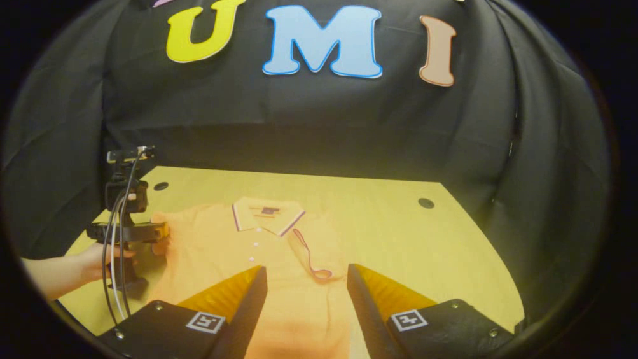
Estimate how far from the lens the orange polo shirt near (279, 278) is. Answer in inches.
11.9 inches or so.
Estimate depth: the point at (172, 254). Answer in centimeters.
It's roughly 29.4 centimeters from the lens.
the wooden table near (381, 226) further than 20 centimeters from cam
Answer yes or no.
Yes
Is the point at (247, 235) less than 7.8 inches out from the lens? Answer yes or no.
No
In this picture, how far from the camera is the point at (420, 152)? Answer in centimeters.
The depth is 62.4 centimeters.
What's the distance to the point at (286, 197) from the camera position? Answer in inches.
Depth: 20.7 inches.
